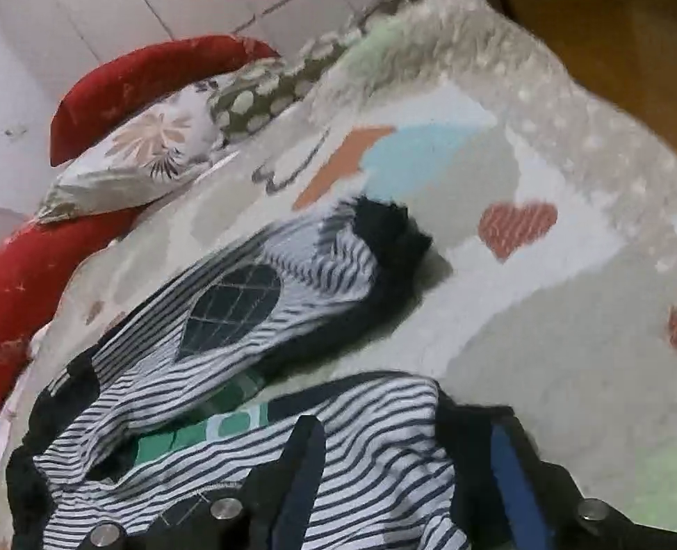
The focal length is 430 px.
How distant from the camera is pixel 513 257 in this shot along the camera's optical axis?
0.670 ft

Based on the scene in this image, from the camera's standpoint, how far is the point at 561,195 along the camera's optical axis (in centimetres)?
21.4

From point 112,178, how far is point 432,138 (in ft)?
2.18

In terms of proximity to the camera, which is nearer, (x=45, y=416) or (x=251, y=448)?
(x=251, y=448)

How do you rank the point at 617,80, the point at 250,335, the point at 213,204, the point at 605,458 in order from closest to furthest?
the point at 605,458
the point at 250,335
the point at 213,204
the point at 617,80

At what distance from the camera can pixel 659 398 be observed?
11.9 cm

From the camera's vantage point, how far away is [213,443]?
217mm

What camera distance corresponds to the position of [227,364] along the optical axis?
0.24 meters

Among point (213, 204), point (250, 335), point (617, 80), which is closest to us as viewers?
point (250, 335)

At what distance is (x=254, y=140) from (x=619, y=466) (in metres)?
0.67

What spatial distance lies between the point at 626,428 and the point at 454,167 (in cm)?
20.5

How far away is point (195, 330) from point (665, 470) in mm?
316

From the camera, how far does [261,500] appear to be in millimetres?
78

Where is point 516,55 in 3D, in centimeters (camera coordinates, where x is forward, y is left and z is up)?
(34.6, -16.0, 21.5)

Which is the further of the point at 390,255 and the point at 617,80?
the point at 617,80

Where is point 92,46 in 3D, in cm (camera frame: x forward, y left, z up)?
(187.0, 143.1, 129.4)

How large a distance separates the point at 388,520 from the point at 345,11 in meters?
2.18

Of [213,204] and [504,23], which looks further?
[213,204]

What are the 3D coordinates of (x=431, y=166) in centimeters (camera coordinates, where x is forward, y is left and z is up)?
(29.3, -6.4, 7.8)

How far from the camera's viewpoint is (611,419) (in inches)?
4.95

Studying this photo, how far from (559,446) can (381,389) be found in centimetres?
7.4

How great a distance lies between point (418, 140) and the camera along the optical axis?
324mm

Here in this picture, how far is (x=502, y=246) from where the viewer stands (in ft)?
0.70
